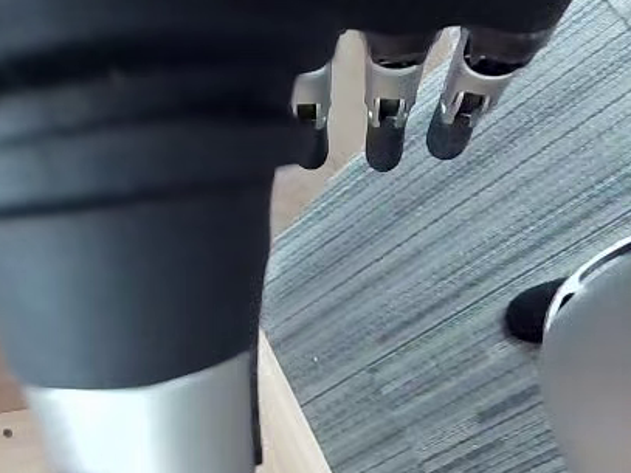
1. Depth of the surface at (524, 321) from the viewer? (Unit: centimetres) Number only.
54.1
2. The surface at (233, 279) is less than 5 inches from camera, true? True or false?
True.
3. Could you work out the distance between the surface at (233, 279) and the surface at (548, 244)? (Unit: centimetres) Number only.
57.9
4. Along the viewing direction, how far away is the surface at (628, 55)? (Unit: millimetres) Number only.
566
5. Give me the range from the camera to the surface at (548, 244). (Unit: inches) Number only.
22.1
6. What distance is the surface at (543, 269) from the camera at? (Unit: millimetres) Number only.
558
